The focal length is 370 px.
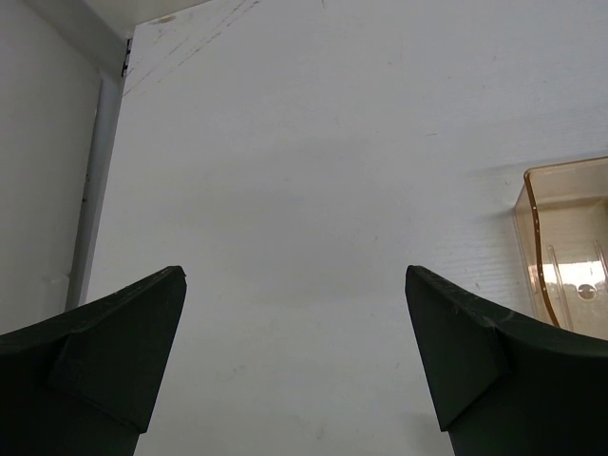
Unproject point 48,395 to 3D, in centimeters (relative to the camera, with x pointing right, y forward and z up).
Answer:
(-5.2, 7.4, -3.2)

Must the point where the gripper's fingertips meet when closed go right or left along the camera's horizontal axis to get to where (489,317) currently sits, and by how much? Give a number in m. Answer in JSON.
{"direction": "right", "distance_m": 0.050}

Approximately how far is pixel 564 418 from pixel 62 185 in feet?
2.04

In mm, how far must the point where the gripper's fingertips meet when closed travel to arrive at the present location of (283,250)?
217

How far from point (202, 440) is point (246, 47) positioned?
1.459ft

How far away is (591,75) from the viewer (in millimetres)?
322

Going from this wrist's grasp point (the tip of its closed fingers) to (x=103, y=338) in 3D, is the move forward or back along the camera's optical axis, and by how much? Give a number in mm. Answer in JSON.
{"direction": "back", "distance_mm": 57}

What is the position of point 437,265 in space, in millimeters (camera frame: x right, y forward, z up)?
(111, 316, -27)

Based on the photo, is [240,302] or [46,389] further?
[240,302]

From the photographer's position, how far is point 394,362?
0.996ft

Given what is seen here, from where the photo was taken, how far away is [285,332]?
34.0 cm

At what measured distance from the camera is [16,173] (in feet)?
1.53

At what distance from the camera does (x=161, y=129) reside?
47.4 cm

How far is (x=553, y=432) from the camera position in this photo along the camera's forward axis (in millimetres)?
65

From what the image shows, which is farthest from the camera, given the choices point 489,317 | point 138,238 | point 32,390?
point 138,238

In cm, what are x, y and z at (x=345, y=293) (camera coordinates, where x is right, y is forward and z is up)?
(3.5, 33.4, -5.4)

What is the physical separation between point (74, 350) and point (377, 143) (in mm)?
332

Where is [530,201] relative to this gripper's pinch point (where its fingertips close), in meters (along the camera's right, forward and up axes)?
(0.156, 0.098, 0.037)

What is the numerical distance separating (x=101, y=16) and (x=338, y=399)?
2.010 feet

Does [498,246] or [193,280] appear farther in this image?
[193,280]

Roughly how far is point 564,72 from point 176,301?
379mm

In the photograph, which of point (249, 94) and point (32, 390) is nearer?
point (32, 390)

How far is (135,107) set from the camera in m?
0.50

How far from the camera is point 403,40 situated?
39.6 centimetres

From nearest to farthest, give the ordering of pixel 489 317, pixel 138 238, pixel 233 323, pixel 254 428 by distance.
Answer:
pixel 489 317, pixel 254 428, pixel 233 323, pixel 138 238

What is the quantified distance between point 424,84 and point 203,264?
292 millimetres

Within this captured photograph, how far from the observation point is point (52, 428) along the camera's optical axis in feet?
0.24
